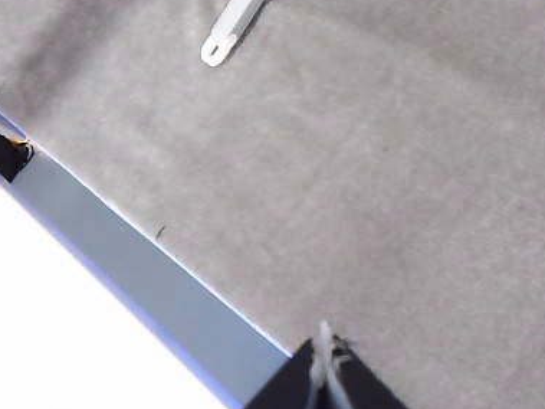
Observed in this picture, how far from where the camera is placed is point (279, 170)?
1.265 feet

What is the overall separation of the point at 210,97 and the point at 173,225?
89 millimetres

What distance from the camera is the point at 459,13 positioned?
0.361 m

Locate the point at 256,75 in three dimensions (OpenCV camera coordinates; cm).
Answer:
(-1.0, -8.2, 41.9)

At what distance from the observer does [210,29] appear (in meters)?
0.453

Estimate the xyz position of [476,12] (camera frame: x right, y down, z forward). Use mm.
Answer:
(113, -106, 356)

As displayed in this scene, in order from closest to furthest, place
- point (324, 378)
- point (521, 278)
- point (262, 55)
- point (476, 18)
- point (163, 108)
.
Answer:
point (324, 378) → point (521, 278) → point (476, 18) → point (262, 55) → point (163, 108)

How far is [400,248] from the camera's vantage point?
0.331 metres

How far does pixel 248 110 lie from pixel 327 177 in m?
0.078

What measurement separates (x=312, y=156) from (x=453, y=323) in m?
0.129

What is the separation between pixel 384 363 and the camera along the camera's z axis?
12.43 inches

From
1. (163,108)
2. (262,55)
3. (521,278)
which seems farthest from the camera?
(163,108)

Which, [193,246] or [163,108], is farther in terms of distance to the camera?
[163,108]

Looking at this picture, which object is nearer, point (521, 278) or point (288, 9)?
point (521, 278)

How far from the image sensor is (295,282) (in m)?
0.355

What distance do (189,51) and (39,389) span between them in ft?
0.807

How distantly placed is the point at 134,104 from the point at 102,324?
0.500 ft

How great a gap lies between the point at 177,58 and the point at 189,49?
0.010m

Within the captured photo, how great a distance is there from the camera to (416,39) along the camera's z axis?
14.55 inches

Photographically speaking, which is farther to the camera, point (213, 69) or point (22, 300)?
point (22, 300)

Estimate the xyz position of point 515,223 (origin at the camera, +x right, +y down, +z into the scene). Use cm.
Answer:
(11.8, 0.9, 30.6)

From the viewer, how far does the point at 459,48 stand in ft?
1.161

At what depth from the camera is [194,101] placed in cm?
43.7
